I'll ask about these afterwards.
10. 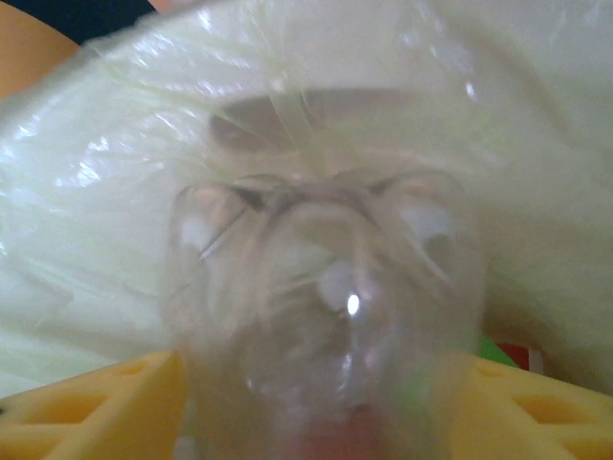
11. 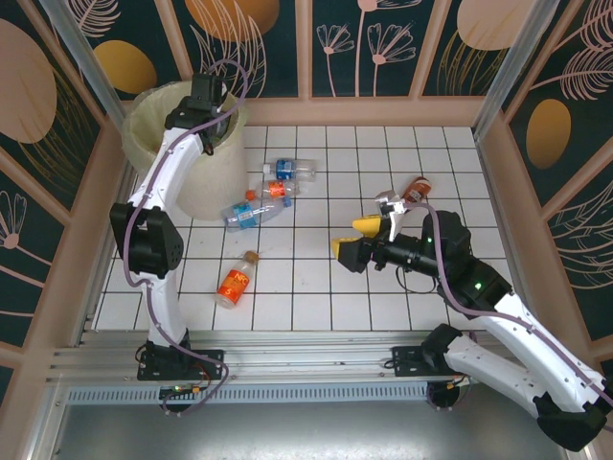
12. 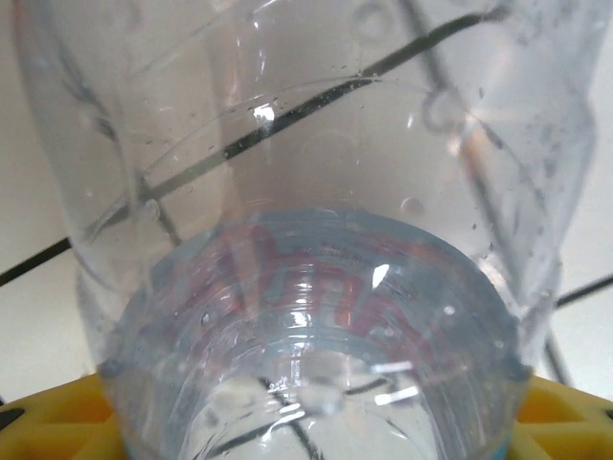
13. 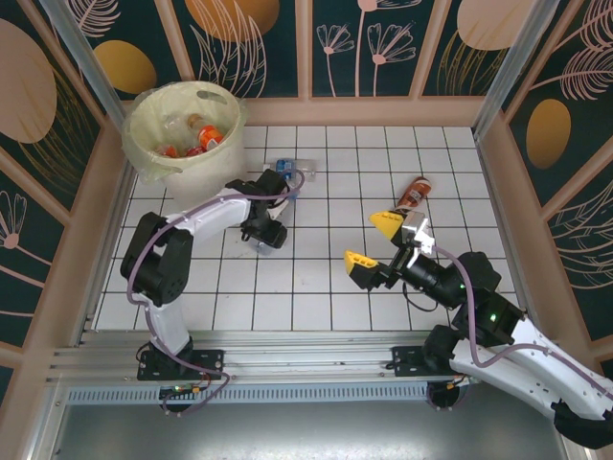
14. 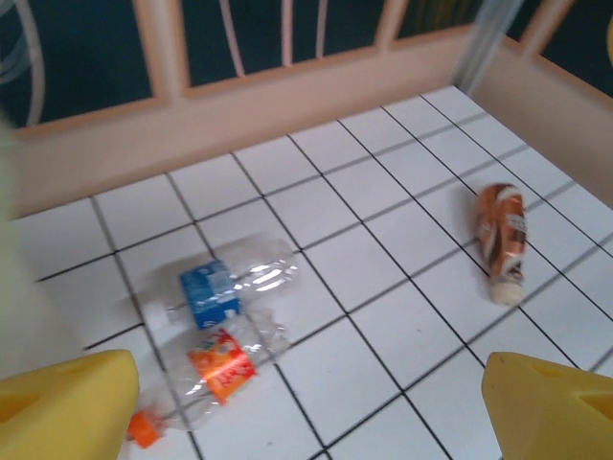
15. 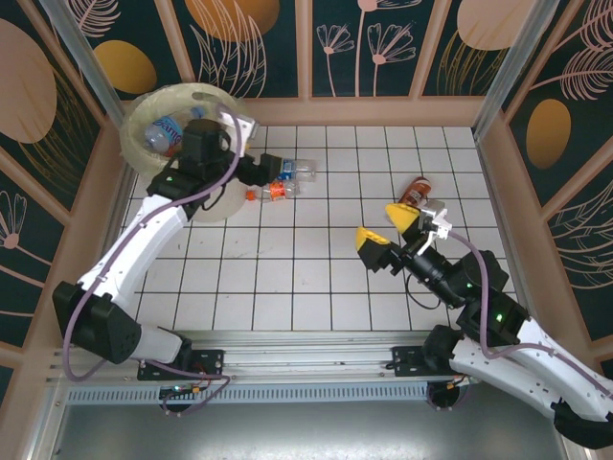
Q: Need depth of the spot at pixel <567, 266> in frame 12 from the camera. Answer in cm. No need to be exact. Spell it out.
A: Thirteen centimetres.
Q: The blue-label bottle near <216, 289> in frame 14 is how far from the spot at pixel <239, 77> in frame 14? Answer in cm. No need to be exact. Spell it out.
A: Twenty-nine centimetres.
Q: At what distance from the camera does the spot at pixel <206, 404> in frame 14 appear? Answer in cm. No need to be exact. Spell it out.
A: Thirty-three centimetres.
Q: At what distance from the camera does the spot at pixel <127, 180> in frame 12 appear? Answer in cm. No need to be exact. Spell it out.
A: Twelve centimetres.
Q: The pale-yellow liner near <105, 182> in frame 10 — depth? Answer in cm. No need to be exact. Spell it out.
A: Twelve centimetres.
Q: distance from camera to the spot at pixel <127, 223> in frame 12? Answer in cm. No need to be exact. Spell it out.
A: Thirteen centimetres.
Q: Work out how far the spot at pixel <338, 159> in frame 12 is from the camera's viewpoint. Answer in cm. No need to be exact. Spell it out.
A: Twelve centimetres.
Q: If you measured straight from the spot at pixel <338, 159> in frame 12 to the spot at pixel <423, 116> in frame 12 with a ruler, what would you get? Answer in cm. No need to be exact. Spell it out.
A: Three centimetres.
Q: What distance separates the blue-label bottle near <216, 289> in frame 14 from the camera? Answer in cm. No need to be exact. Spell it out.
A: Thirty-seven centimetres.
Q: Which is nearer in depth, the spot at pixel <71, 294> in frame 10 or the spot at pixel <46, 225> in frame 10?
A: The spot at pixel <46, 225> in frame 10.
